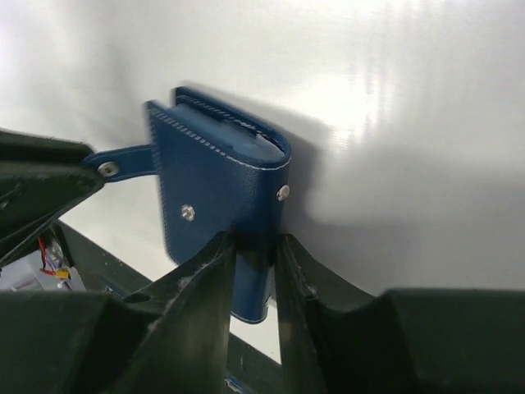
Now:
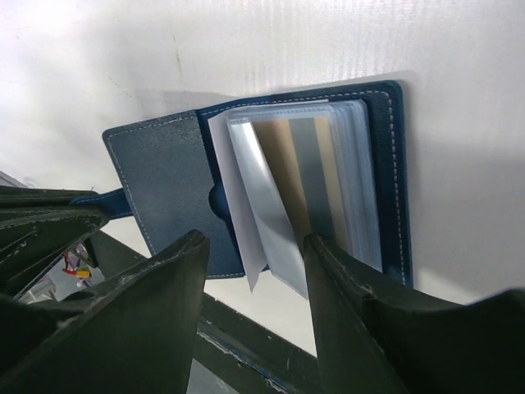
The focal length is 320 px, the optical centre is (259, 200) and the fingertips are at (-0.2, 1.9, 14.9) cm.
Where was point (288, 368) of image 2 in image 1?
[242, 367]
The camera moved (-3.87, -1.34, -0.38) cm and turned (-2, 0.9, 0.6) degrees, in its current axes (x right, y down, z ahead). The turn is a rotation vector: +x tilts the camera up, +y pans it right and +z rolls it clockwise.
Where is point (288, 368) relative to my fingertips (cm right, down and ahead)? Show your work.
Match in image 1: (242, 367)
Lens distortion: small
Corrected for the turn = (242, 367) rotated by (2, -0.9, -0.6) degrees = (239, 353)
Shift in x = 239 − 288 = -49 px
Pixels from centre = 239 − 259 = -20 px
Depth = (focal length × move right − pixels from centre × move ahead) ÷ shift = (320 × (-3.87) − (-20) × (-0.38)) ÷ (-49) = (-1238.4 − 7.6) ÷ (-49) = -1246 ÷ (-49) = 25.4 cm
Right of the camera = (x − centre x) × depth ÷ focal length = (288 − 259) × 25.4 ÷ 320 = 2.3 cm
Down from the camera = (y − centre y) × depth ÷ focal length = (368 − 200) × 25.4 ÷ 320 = 13.3 cm
From the fingertips = (right, down, depth) − fingertips = (2.3, 13.3, 25.4) − (-0.2, 1.9, 14.9) = (2.5, 11.4, 10.5) cm
Would closing now pinch that exact spot? no
